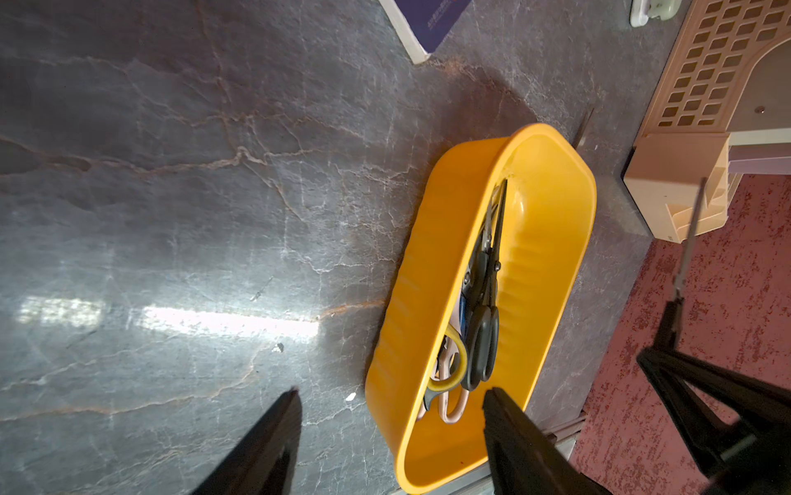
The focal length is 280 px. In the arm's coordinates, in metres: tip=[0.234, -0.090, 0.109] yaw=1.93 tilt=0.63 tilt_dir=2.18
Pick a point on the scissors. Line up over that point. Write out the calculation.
Scissors: at (479, 289)
Going straight down, the gripper lands at: (300, 288)
Gap right in the image ~ 0.145 m
Gap up in the image ~ -0.033 m
Image right, in the arm's axes = (cos(yaw), sin(yaw)) = (cos(1.93), sin(1.93)) = (-0.352, 0.936)
Image up, in the arm's axes = (-sin(yaw), cos(yaw)) = (-0.936, -0.352)
Move = gap right * image right + gap up * image up = 0.145 * (-0.352, 0.936) + (-0.033) * (-0.936, -0.352) = (-0.020, 0.147) m
New position = tip + move = (0.234, -0.090) + (-0.020, 0.147) = (0.214, 0.057) m
Length of the move = sqrt((-0.020)**2 + 0.147**2) = 0.148 m
Lined up to begin with (within 0.02 m)? 0.148 >= 0.02, so no
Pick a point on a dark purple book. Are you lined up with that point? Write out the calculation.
Dark purple book: at (424, 19)
Going straight down, the gripper lands at: (300, 288)
Gap right in the image ~ 0.083 m
Gap up in the image ~ 0.143 m
Image right, in the arm's axes = (cos(yaw), sin(yaw)) = (cos(1.93), sin(1.93)) = (-0.352, 0.936)
Image up, in the arm's axes = (-sin(yaw), cos(yaw)) = (-0.936, -0.352)
Move = gap right * image right + gap up * image up = 0.083 * (-0.352, 0.936) + 0.143 * (-0.936, -0.352) = (-0.163, 0.027) m
New position = tip + move = (0.234, -0.090) + (-0.163, 0.027) = (0.071, -0.063) m
Length of the move = sqrt((-0.163)**2 + 0.027**2) = 0.165 m
Lined up (within 0.02 m)? 0.165 >= 0.02, so no
